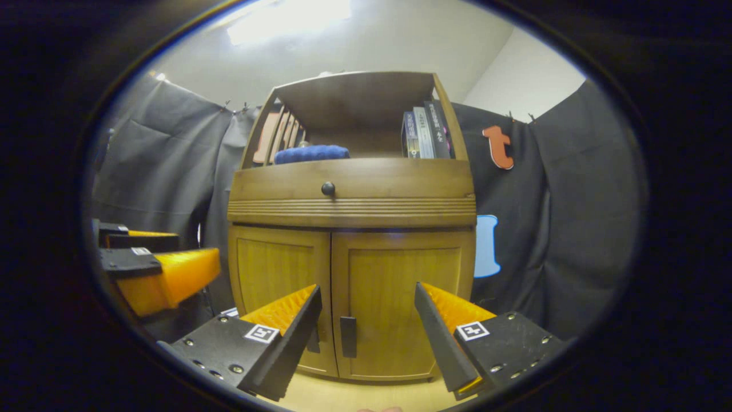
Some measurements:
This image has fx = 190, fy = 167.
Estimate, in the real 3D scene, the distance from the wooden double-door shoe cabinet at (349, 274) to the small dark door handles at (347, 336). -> 156 mm
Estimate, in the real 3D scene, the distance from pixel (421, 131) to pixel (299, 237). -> 466 mm
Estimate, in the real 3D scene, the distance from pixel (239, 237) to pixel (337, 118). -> 666 mm
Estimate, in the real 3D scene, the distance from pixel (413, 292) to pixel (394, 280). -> 43 mm
